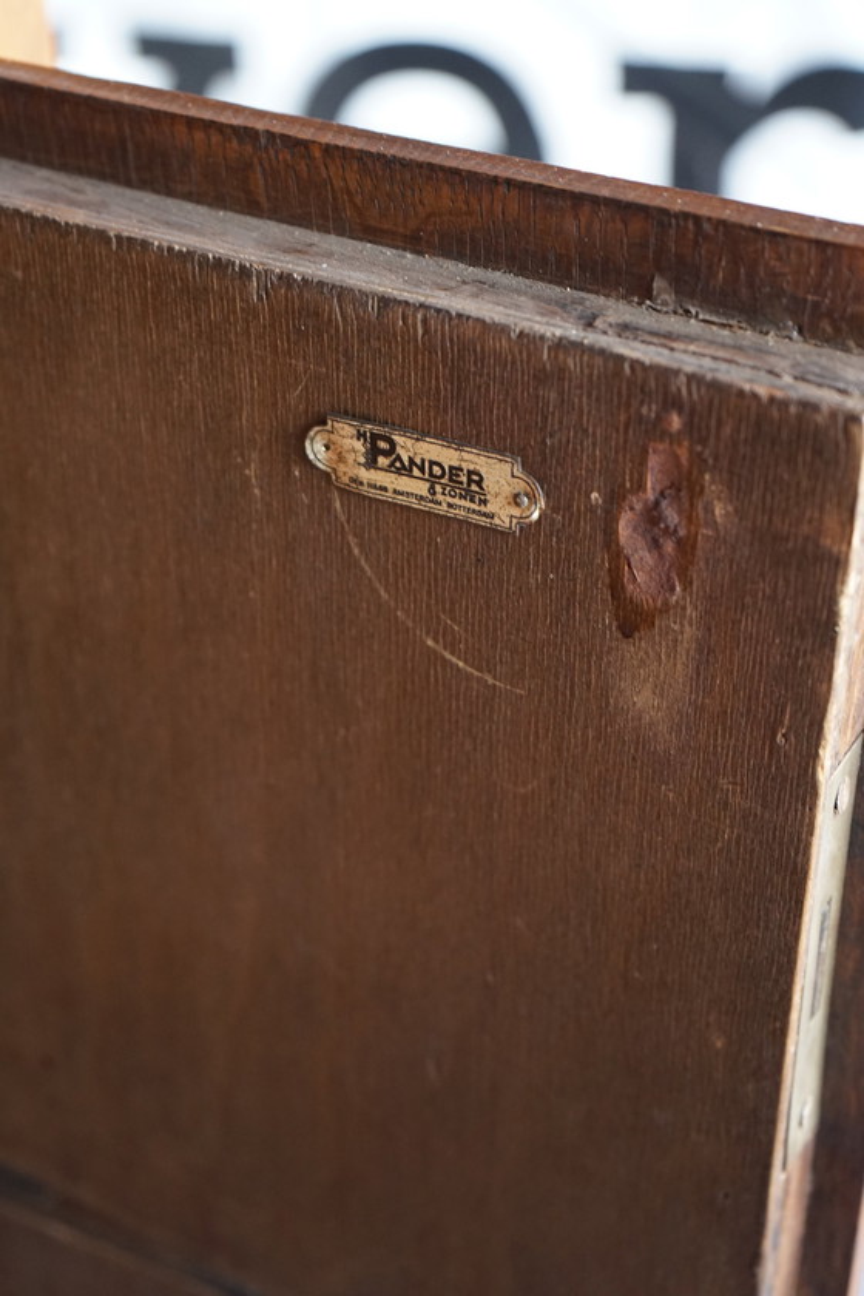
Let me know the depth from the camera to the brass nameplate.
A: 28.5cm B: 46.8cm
B

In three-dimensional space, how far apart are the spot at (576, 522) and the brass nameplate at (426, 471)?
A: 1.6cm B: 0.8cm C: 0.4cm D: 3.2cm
D

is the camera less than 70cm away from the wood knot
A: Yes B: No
A

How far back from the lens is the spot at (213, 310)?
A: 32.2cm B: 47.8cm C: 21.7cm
B

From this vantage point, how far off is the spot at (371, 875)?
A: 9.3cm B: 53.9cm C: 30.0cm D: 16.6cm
B

